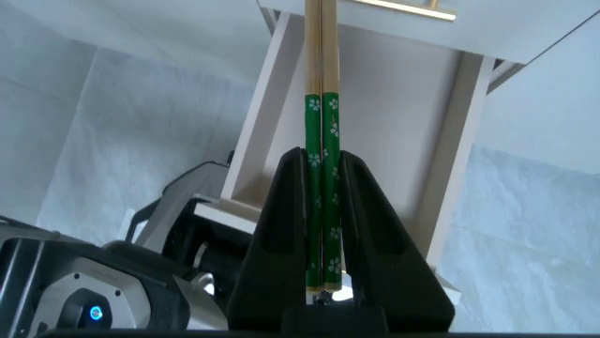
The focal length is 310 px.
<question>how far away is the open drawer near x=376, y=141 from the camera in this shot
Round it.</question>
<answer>59 cm</answer>
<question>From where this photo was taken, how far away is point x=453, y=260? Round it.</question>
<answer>87 cm</answer>
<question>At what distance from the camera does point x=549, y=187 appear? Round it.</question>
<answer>83 cm</answer>
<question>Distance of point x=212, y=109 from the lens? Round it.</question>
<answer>102 cm</answer>
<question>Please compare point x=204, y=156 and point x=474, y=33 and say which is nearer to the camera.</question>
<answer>Point x=474, y=33</answer>
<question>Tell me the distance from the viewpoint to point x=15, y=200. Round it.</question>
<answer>98 cm</answer>
